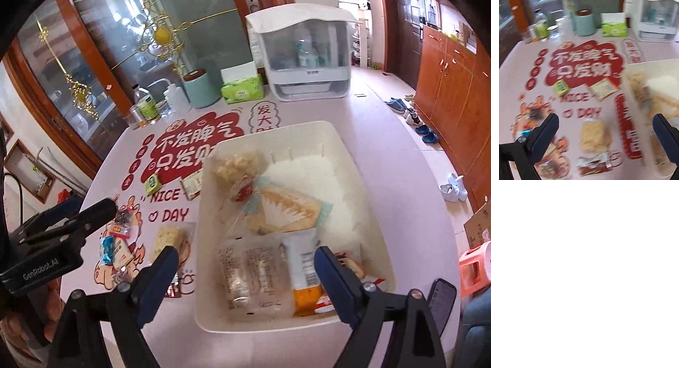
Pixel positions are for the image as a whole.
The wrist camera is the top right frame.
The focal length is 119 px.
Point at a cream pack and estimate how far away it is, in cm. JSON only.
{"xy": [604, 89], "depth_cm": 37.9}
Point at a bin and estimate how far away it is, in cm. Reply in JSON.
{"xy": [668, 67], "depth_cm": 38.5}
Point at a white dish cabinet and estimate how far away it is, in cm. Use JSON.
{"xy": [658, 17], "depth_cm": 47.0}
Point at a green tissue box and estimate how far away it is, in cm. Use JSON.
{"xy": [615, 28], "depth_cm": 56.4}
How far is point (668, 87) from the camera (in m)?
0.391
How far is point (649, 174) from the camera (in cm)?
22.2
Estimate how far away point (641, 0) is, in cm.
40.0
